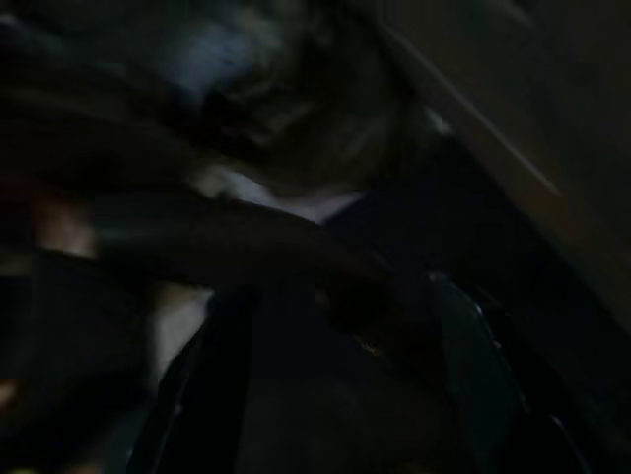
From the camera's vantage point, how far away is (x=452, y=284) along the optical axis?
3.95 inches

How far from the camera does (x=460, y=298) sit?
0.095 m

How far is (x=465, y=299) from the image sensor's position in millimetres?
92

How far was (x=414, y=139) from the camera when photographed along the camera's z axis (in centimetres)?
85.1

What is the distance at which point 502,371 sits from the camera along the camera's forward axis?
7.4 cm

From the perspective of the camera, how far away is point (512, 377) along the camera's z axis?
72 millimetres

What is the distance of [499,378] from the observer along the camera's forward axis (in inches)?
2.97

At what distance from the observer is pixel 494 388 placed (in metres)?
0.077
